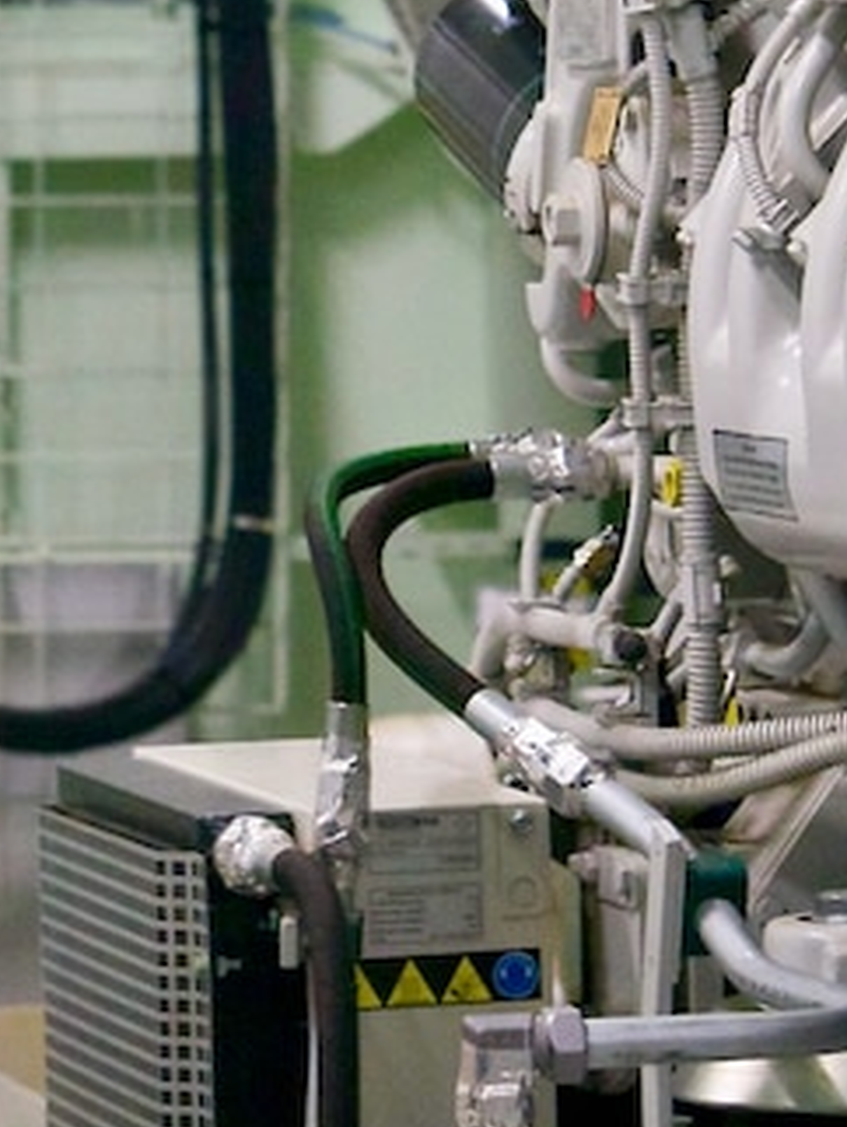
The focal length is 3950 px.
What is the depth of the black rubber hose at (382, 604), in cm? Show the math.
Opposite edges: (470, 454), (453, 715)
Physical span ≈ 21.9 cm
Apparent span = √((470 - 453)² + (715 - 454)²) = 262 px
Depth = focal length · physical span / apparent span = 3950 · 21.9 / 262 = 330.2 cm
